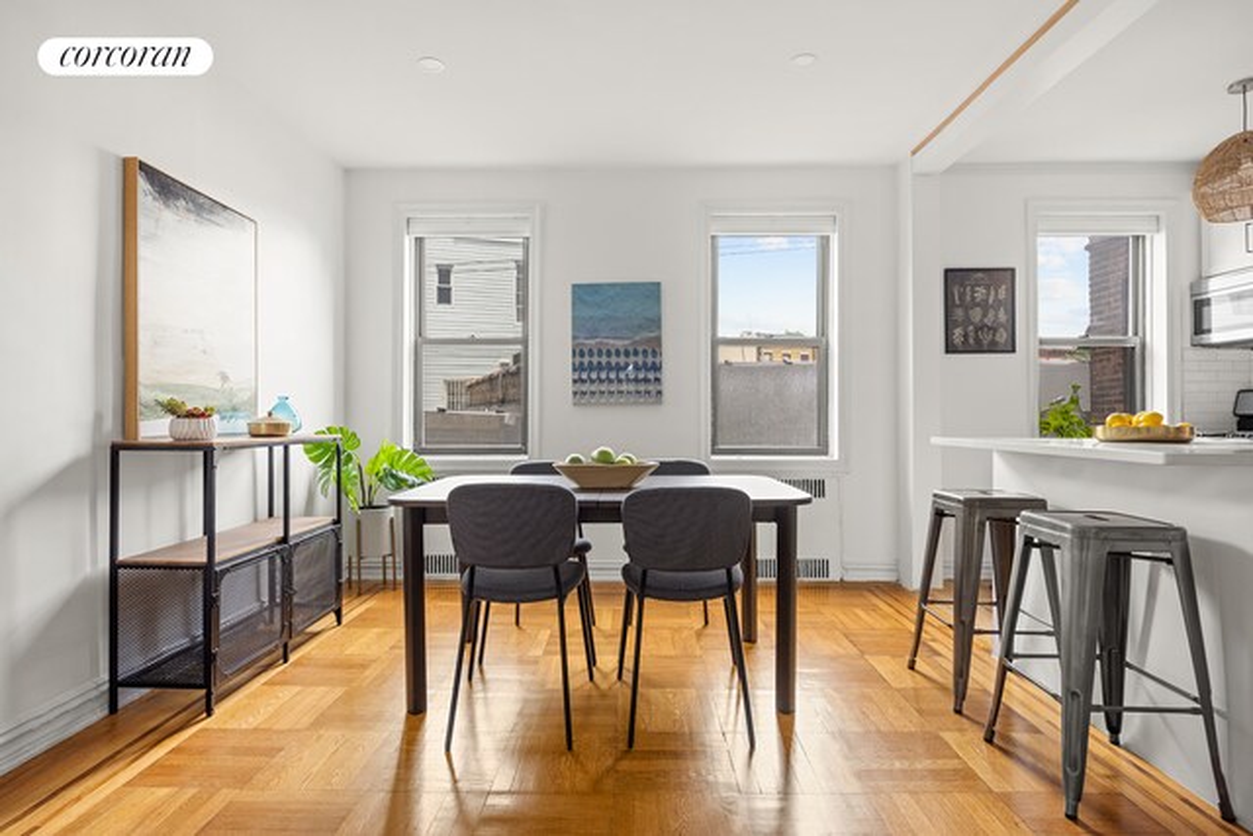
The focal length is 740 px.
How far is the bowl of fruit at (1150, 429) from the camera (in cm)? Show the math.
Edge pixels: (1094, 427), (1194, 429)
Real size ≈ 35.6 cm
Size in the image = √((1194 − 1094)² + (429 − 427)²) = 100 px
Distance = focal length × real size ÷ size in the image = 740 × 35.6 ÷ 100 = 263.4 cm
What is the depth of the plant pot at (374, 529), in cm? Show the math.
Edge pixels: (377, 507), (377, 558)
Real size ≈ 33.2 cm
Size in the image = 558 − 507 = 51 px
Distance = focal length × real size ÷ size in the image = 740 × 33.2 ÷ 51 = 481.7 cm
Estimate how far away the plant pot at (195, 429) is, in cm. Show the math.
Edge pixels: (168, 429), (217, 429)
Real size ≈ 19.3 cm
Size in the image = 217 − 168 = 49 px
Distance = focal length × real size ÷ size in the image = 740 × 19.3 ÷ 49 = 291.5 cm
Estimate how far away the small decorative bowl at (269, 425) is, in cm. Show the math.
Edge pixels: (247, 426), (291, 426)
Real size ≈ 20.6 cm
Size in the image = 291 − 247 = 44 px
Distance = focal length × real size ÷ size in the image = 740 × 20.6 ÷ 44 = 346.5 cm
